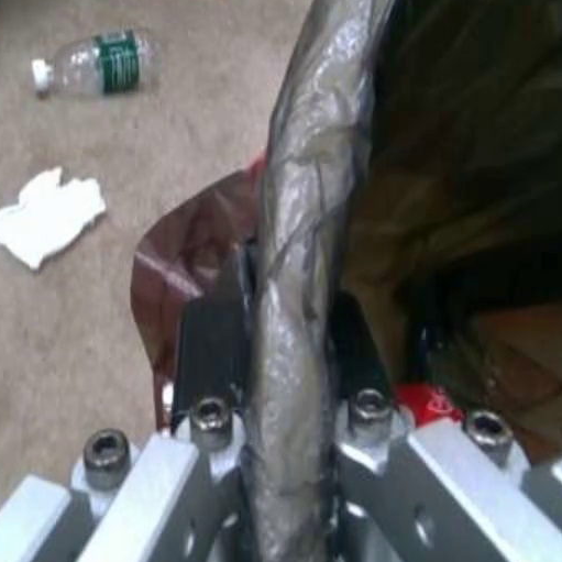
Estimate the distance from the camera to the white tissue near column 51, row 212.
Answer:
Approx. 24.1 in
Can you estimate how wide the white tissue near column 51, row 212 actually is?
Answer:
Approx. 4.5 in
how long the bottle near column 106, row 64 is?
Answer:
Approx. 6.9 in
